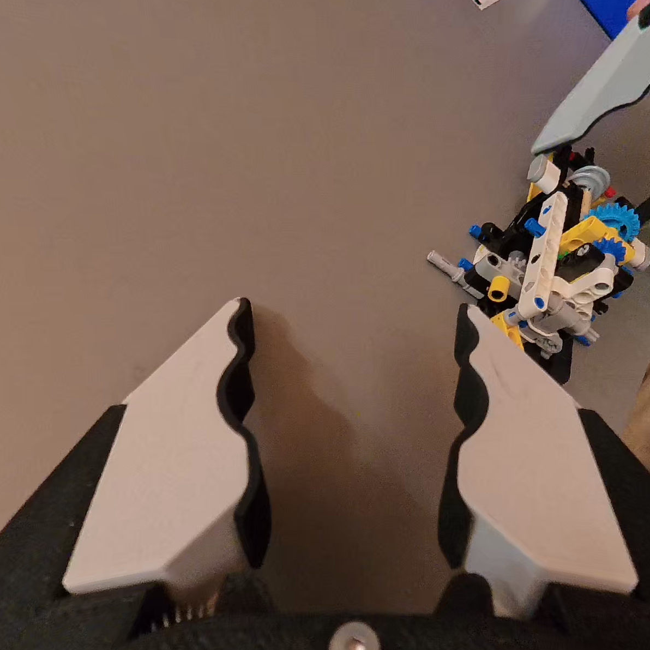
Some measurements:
I'd like the distance from the camera to pixel 511,284.
Answer: 17.7cm
Does pixel 106,301 sit beyond the 27cm mark from the camera? Answer yes or no.
Answer: No
How much further from the lens than pixel 296,623 is pixel 136,446?
Answer: 3.3cm
I'd like to know which is nearer the camera: pixel 347,226 or pixel 132,232.
Answer: Pixel 132,232
Could you estimate how far pixel 344,271 is from the camera?
Answer: 18.1cm
